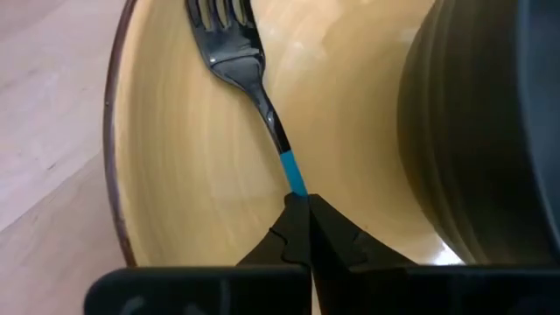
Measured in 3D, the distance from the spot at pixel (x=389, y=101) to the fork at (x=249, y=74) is 66 millimeters.
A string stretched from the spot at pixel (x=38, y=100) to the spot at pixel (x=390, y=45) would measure 137 millimeters.
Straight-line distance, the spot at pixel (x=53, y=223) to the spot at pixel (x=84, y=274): 18 millimeters.
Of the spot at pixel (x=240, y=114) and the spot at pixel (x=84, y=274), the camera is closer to the spot at pixel (x=84, y=274).
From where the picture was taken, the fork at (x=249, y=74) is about 111 millimeters away.
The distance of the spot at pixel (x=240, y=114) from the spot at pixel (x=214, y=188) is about 31 millimeters.
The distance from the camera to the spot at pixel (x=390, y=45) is 131 millimeters.
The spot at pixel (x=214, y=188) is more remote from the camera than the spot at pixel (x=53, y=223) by 24 millimeters.
